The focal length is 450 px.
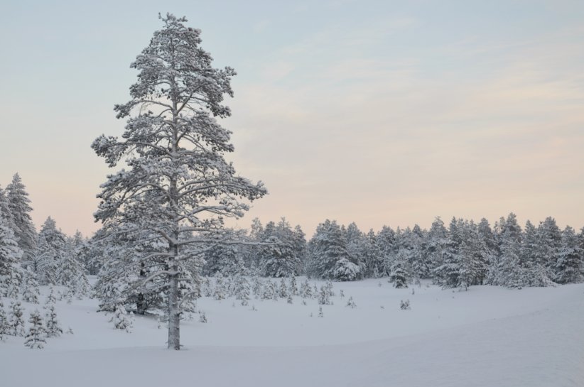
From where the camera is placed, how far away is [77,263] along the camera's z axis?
5175 centimetres

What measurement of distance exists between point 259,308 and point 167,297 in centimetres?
967

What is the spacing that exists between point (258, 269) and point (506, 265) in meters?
35.6

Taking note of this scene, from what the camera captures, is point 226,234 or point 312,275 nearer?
point 226,234

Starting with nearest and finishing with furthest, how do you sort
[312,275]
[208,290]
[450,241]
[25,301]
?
1. [25,301]
2. [208,290]
3. [450,241]
4. [312,275]

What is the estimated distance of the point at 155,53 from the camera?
15.8 meters

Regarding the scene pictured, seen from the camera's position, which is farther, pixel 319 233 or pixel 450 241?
pixel 319 233

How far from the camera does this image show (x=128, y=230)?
1473 cm

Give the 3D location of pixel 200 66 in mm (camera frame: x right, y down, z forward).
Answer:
(-3221, -4483, 15956)

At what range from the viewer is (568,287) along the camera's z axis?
4465 cm

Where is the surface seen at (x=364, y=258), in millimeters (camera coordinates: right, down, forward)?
(12443, 11287, 78476)

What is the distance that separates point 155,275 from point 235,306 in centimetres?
2316

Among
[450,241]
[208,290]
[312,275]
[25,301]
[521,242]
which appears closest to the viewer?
[25,301]

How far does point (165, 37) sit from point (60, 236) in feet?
174

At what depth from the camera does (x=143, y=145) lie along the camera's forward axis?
51.2 ft

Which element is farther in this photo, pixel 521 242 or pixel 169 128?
pixel 521 242

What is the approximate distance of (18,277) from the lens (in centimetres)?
2864

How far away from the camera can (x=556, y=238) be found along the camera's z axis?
6318 cm

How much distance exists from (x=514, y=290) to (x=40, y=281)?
174 ft

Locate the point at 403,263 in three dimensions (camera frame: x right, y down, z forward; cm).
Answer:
(1413, 889, 5740)

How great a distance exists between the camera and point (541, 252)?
187ft

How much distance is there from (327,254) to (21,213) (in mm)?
42163

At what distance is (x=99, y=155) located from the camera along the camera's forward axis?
15198 mm
